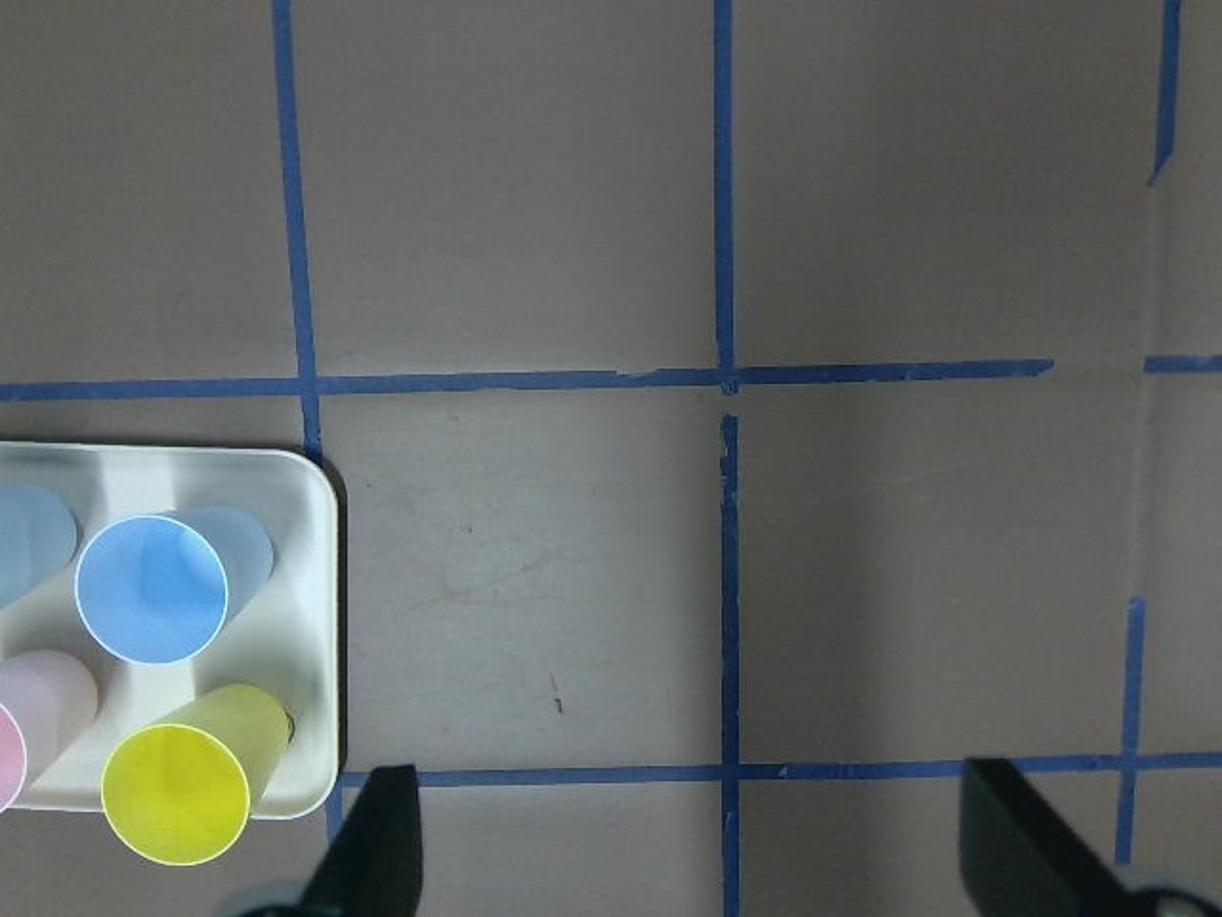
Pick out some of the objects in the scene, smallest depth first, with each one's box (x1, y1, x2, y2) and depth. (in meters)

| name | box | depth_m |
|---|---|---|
| blue plastic cup | [0, 485, 78, 608] | 0.478 |
| pink plastic cup | [0, 650, 97, 812] | 0.481 |
| blue plastic cup | [74, 506, 273, 665] | 0.490 |
| yellow plastic cup | [101, 684, 292, 865] | 0.499 |
| white tray | [0, 441, 342, 820] | 0.527 |

